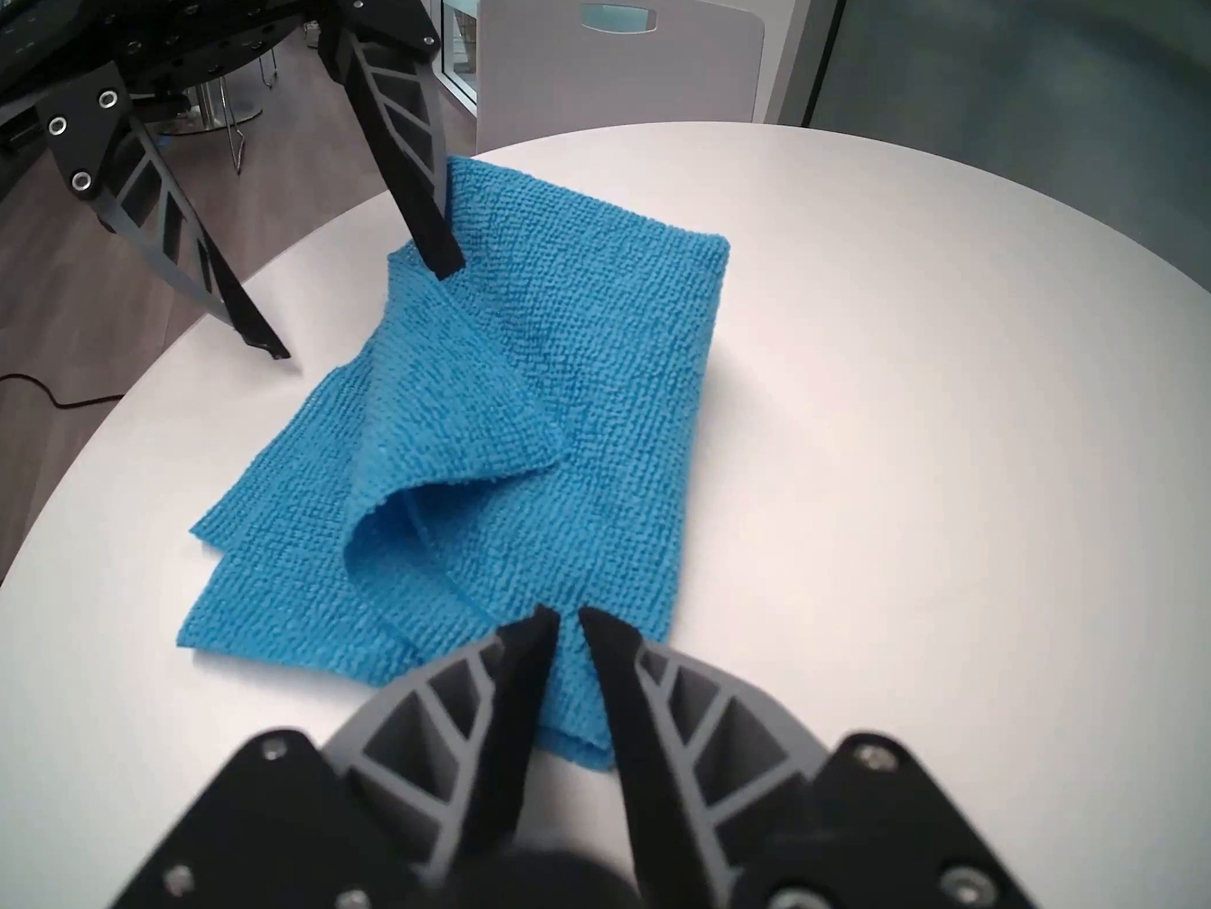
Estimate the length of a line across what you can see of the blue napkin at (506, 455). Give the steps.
Real span ≈ 11.0 cm
Edge pixels: (307, 396), (686, 509)
Span in the image = sqrt((686 - 307)^2 + (509 - 396)^2) = 395 px
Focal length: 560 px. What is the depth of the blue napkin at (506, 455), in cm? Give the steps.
Depth = focal length * real span / span in the image = 560 * 11.0 / 395 = 15.6 cm
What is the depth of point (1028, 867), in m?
0.094
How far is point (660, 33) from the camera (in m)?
0.749
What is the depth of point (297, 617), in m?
0.113
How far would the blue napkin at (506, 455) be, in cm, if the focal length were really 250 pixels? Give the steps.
Depth = focal length * real span / span in the image = 250 * 11.0 / 395 = 7.0 cm
